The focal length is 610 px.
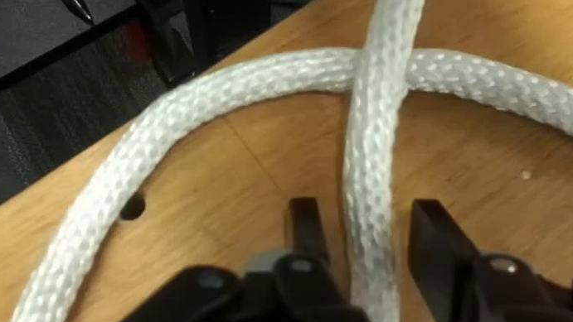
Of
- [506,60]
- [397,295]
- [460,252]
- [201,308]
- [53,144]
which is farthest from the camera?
[53,144]

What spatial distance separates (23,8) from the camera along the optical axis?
358 mm

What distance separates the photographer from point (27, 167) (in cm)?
109.1

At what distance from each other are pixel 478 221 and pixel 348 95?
0.055 metres

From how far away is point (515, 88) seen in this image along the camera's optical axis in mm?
190

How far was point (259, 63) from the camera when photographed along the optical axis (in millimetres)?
191

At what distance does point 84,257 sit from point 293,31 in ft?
0.322

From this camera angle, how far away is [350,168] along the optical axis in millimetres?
179

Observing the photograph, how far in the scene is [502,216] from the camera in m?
0.189

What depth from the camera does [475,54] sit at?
203 mm

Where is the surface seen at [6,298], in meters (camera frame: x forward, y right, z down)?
(0.174, -0.082, 0.040)

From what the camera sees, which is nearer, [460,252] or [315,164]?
[460,252]

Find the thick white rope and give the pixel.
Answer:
(375,144)

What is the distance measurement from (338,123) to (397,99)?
2.1 centimetres

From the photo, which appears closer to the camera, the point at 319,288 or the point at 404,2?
the point at 319,288

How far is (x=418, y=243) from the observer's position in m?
0.168

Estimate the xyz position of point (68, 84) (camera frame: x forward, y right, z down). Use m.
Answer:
(1.133, -0.414, -0.145)

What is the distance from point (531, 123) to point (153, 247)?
124 mm
